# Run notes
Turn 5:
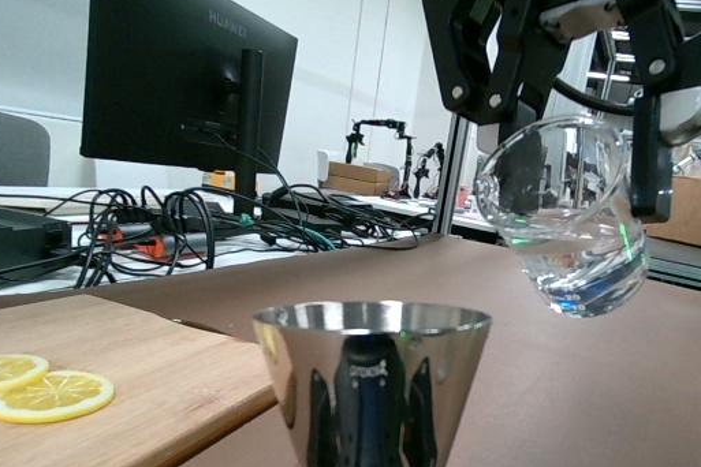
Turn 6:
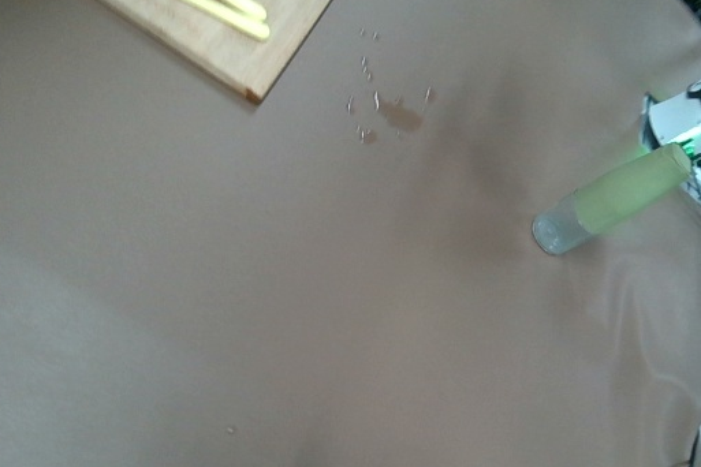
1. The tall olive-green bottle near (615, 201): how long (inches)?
About 9.2 in
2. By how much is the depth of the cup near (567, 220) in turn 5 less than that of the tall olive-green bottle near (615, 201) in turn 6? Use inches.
18.1 in
